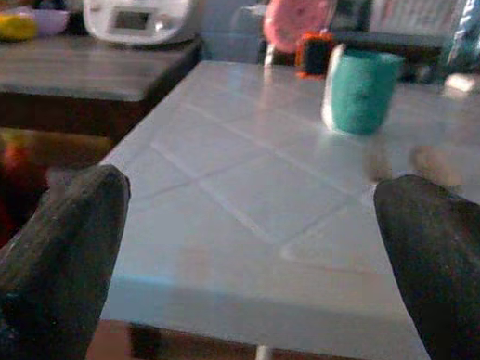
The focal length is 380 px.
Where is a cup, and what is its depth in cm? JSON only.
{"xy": [360, 76], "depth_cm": 42.3}
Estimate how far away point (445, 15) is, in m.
0.799
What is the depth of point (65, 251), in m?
0.065
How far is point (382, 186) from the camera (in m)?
0.104
